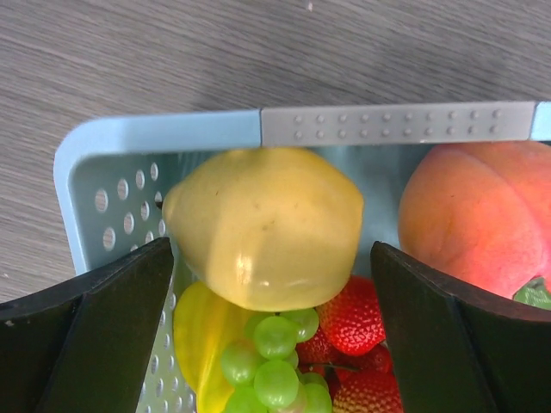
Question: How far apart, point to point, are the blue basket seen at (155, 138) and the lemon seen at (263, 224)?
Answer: Looks like 4.6 cm.

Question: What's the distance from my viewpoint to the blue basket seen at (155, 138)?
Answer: Somewhere near 9.7 cm.

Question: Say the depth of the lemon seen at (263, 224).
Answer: About 12.0 cm from the camera.

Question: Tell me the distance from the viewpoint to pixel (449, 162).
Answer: It's about 13.8 cm away.

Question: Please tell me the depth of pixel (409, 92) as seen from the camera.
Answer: 17.3 cm, roughly.

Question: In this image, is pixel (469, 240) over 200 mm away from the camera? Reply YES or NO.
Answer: NO

